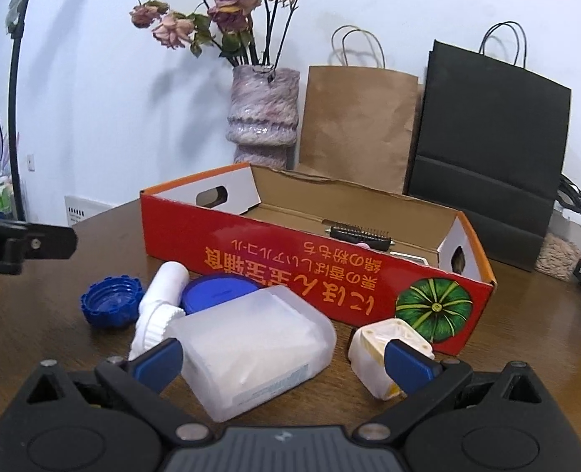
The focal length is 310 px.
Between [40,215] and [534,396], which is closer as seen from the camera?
[534,396]

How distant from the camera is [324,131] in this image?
1.777 feet

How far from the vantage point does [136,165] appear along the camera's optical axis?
2.692ft

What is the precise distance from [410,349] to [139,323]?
0.155m

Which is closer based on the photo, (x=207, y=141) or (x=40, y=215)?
(x=207, y=141)

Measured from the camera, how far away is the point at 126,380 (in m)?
0.068

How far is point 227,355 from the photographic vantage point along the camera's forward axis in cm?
15.3

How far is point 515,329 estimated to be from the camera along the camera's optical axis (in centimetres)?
25.5

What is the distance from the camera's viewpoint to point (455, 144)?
0.416m

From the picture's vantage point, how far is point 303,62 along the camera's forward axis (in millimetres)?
563

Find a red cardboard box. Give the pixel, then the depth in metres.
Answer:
[267, 254], 0.249 metres

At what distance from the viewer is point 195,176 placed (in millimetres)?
367

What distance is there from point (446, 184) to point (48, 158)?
143.4 cm

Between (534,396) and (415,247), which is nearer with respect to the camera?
(534,396)

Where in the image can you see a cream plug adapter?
(379, 352)

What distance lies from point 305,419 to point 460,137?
0.444 m

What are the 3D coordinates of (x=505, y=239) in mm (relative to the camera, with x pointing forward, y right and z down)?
(415, 347, -4)

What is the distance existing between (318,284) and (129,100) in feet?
2.750

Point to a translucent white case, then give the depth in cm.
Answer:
(254,349), 15.8 cm

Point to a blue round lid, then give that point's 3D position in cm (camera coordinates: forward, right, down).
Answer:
(219, 291), at (24.1, -5.7, 4.4)

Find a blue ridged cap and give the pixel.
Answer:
[112, 298]

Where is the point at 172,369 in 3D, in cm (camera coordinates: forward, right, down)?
(10.6, -4.6, 5.1)

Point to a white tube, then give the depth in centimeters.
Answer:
[161,295], 20.8 centimeters
